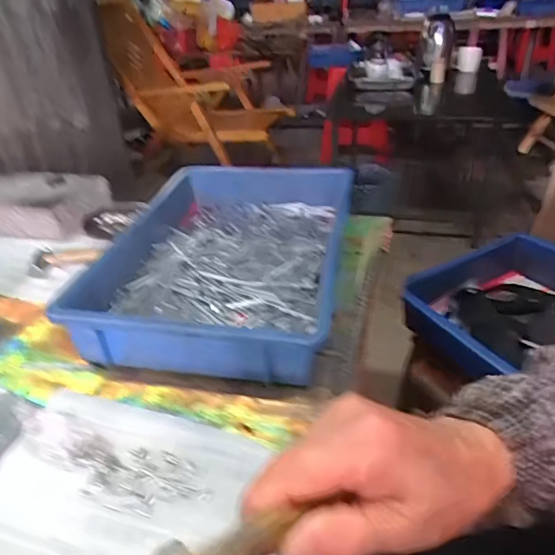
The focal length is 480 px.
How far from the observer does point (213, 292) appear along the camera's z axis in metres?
0.63

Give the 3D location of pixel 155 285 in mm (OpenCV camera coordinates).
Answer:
(-161, 11, 641)

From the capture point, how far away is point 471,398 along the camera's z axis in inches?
11.09

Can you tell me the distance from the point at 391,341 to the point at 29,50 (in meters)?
1.45

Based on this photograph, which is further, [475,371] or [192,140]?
[192,140]

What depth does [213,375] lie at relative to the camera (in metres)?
0.51

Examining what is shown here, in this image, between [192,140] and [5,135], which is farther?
[192,140]

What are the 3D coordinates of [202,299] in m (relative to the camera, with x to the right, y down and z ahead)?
(-0.096, 0.029, 0.620)

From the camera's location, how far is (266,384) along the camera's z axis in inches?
19.57

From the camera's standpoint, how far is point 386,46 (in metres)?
2.33

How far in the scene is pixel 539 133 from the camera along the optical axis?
7.880 ft

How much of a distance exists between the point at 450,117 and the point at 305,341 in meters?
1.92

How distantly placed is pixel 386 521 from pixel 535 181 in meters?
2.52

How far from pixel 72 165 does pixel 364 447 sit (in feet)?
6.05

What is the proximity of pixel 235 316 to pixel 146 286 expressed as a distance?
0.435ft

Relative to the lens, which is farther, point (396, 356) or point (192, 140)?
point (192, 140)

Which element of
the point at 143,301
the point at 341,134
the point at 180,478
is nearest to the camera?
the point at 180,478

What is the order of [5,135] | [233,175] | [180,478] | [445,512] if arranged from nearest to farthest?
1. [445,512]
2. [180,478]
3. [233,175]
4. [5,135]

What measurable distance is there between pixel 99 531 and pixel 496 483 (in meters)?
0.30

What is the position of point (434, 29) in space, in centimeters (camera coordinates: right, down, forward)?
(53.0, -83.7, 163.1)

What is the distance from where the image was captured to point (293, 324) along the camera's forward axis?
57.3cm

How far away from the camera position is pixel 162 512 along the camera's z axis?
39.1 centimetres

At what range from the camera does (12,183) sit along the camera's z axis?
0.87 metres
